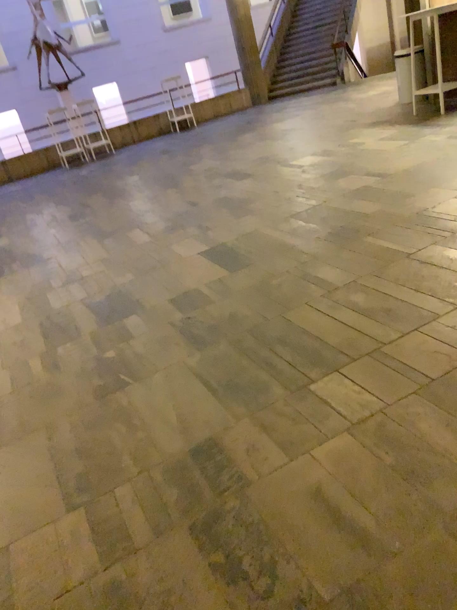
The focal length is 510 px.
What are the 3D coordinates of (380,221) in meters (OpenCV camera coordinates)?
(1.01, -0.51, 3.34)

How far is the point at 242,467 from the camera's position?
167cm

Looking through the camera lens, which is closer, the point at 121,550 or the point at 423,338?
the point at 121,550

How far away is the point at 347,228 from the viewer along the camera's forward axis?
11.0 feet

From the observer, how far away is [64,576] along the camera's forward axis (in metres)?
1.46

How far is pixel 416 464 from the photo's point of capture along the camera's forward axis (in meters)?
1.51

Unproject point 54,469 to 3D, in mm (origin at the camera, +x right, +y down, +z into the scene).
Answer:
(-645, 639, 1889)

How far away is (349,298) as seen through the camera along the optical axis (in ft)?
8.29

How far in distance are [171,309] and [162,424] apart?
102 centimetres

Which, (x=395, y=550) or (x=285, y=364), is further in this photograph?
(x=285, y=364)

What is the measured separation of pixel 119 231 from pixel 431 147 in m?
3.03

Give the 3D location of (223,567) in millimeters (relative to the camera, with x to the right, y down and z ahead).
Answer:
(-10, 722, 1359)

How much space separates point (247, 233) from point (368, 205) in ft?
2.98

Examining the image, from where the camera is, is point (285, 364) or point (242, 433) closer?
point (242, 433)

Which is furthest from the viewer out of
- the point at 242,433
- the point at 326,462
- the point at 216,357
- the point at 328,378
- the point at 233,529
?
the point at 216,357

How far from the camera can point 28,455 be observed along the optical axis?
2.01m

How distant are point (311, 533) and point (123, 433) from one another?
0.88m

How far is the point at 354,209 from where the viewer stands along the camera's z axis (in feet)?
12.0

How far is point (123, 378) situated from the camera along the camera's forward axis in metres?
2.35

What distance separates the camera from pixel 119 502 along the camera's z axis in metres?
1.66

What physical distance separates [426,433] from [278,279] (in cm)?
148

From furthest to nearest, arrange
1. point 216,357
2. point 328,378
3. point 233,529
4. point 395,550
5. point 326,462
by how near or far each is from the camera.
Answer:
1. point 216,357
2. point 328,378
3. point 326,462
4. point 233,529
5. point 395,550

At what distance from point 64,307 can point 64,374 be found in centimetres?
92
